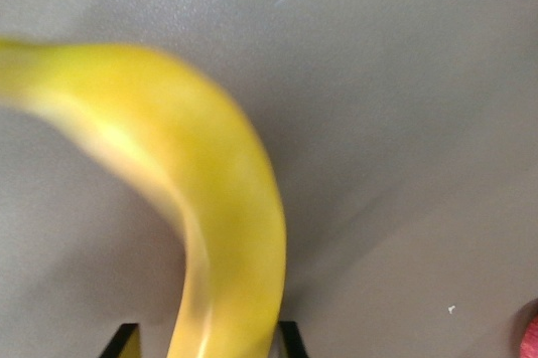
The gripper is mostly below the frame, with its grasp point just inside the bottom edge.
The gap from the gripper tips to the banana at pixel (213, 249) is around 2.4 in.
